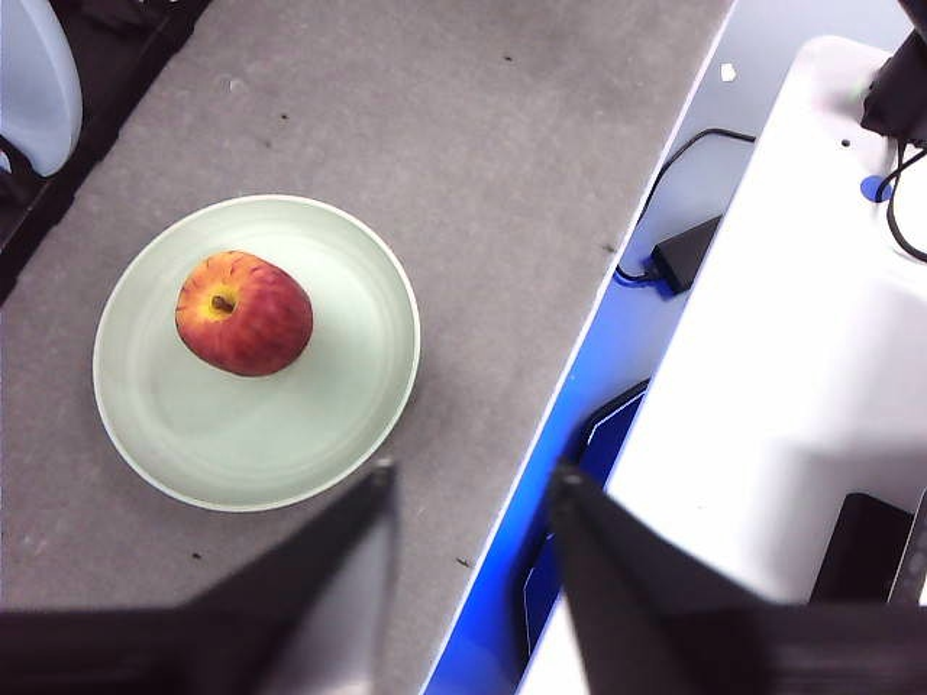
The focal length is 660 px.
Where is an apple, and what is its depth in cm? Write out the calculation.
Pixel: (242, 314)
Opposite edges: (182, 285), (304, 345)
Size in pixels = sqrt((304 - 182)^2 + (345 - 285)^2) = 136 px
True size ≈ 7.8 cm
Distance = focal length * true size / size in pixels = 660 * 7.8 / 136 = 37.9 cm
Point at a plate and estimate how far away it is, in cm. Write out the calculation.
Pixel: (226, 442)
Opposite edges: (94, 353), (419, 353)
Size in pixels = 419 - 94 = 325 px
True size ≈ 19.8 cm
Distance = focal length * true size / size in pixels = 660 * 19.8 / 325 = 40.2 cm
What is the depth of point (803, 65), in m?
0.48
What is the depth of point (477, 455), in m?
0.40
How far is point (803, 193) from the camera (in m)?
0.45
